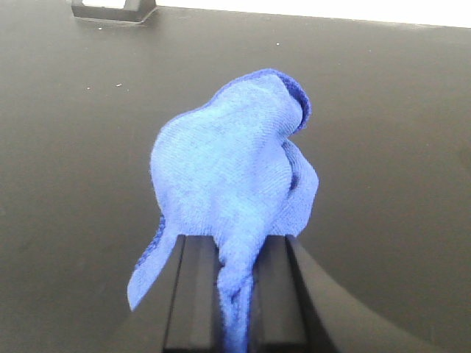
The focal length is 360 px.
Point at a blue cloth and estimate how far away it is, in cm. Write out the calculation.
Position in the image: (232, 182)
Edge pixels: (151, 165), (298, 233)
Size in pixels = sqrt((298 - 151)^2 + (233 - 165)^2) = 162 px
Real size ≈ 6.3 cm
Depth = focal length * real size / size in pixels = 360 * 6.3 / 162 = 14.0 cm
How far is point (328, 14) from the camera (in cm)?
72.6
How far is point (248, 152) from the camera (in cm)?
13.6
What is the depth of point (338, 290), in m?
0.084
